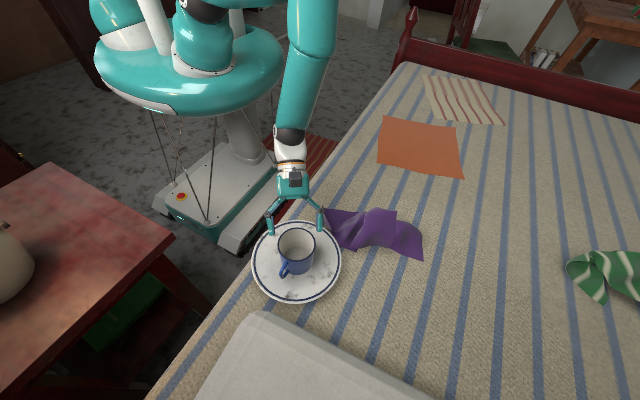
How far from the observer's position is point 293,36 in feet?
1.259

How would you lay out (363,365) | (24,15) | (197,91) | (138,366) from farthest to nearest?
(24,15), (138,366), (197,91), (363,365)

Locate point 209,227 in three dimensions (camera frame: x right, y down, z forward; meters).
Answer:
(-0.455, 0.113, 1.034)

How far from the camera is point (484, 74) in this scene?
52.14 inches

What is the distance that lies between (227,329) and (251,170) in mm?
828

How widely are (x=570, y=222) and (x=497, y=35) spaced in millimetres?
3095

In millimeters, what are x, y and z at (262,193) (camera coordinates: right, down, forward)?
(-281, -32, 1227)

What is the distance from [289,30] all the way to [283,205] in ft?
3.402

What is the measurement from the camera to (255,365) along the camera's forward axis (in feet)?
1.350

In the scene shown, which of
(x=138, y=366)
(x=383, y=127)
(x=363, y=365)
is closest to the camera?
(x=363, y=365)

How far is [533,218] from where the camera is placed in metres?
0.766

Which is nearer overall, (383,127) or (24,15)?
(383,127)

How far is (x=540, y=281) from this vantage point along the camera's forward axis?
64.0cm

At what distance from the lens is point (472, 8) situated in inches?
55.95

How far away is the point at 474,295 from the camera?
1.991 ft

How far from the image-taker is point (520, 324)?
57.2 centimetres

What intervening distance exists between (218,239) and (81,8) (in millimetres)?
1858

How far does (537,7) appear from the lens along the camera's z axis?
8.381ft

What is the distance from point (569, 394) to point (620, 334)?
0.221 metres

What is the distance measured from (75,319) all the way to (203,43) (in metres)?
0.619

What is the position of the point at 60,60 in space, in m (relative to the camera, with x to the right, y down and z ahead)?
(-2.237, -1.202, 2.163)

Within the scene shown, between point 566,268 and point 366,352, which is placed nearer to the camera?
point 366,352

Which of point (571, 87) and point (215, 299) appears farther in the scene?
point (571, 87)
